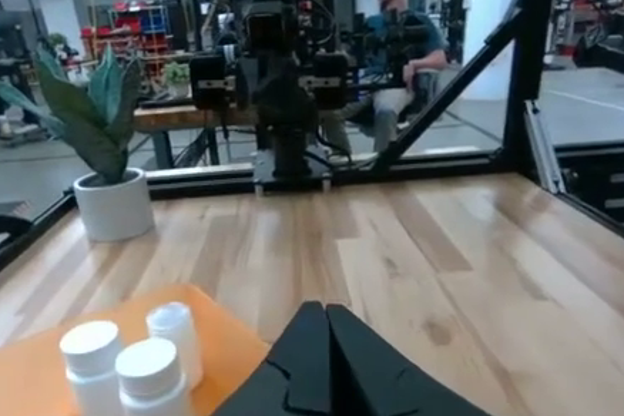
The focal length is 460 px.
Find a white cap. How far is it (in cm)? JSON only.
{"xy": [91, 345], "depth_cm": 26.9}
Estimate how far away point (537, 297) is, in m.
0.41
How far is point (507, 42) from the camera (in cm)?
61.9
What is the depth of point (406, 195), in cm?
64.9
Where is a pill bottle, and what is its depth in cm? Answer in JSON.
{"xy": [148, 366], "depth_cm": 24.8}
